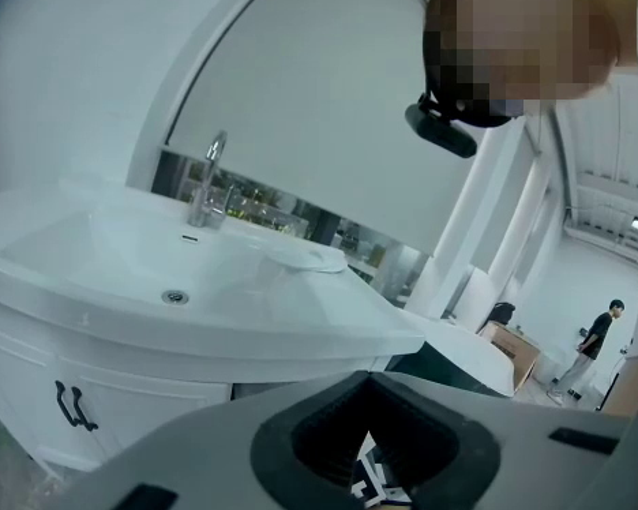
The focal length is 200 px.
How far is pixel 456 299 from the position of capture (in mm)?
1803

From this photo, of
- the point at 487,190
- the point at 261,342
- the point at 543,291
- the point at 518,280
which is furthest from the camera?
the point at 543,291

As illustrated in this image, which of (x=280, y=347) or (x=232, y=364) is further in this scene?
(x=232, y=364)

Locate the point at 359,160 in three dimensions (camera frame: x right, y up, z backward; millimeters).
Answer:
(165, 425, -866)

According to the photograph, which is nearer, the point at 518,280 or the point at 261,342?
the point at 261,342

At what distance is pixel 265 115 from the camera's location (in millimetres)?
701

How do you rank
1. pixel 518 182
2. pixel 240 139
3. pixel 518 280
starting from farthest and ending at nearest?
pixel 518 280 > pixel 518 182 > pixel 240 139

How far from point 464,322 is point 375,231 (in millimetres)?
1580

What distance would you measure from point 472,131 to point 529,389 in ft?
9.29

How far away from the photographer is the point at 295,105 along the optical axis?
2.349ft

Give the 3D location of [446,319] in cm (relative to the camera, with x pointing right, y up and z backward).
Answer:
(117.4, -60.8, -161.6)

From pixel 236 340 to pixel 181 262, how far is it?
38.3 centimetres

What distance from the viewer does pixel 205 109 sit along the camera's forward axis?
0.64 m

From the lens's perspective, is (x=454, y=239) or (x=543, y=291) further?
(x=543, y=291)

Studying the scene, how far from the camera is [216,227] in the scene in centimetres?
58.3

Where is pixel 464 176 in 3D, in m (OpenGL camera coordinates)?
(0.914, 0.538, -1.086)

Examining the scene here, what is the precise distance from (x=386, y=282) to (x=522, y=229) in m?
1.49

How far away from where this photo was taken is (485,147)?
1.02 metres

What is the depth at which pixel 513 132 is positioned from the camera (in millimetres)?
909

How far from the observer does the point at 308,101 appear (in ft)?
2.37

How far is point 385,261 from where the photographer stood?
1592 millimetres

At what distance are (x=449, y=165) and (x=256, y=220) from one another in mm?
1135

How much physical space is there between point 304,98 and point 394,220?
70.6cm
